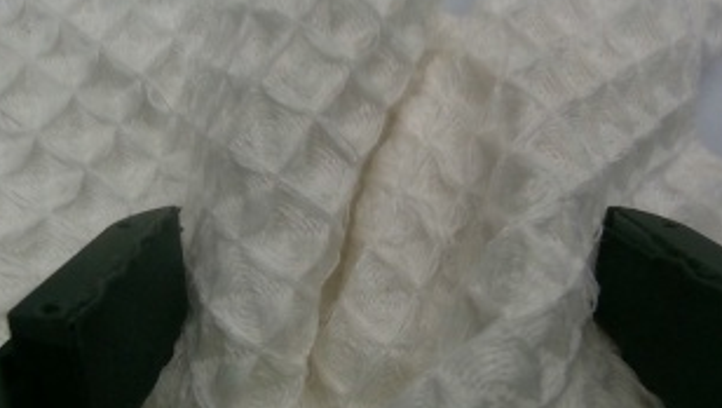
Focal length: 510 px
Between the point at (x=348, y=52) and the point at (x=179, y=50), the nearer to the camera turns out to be the point at (x=348, y=52).
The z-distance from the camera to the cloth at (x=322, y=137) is 90 millimetres.
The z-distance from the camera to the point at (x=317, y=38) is 92 millimetres.
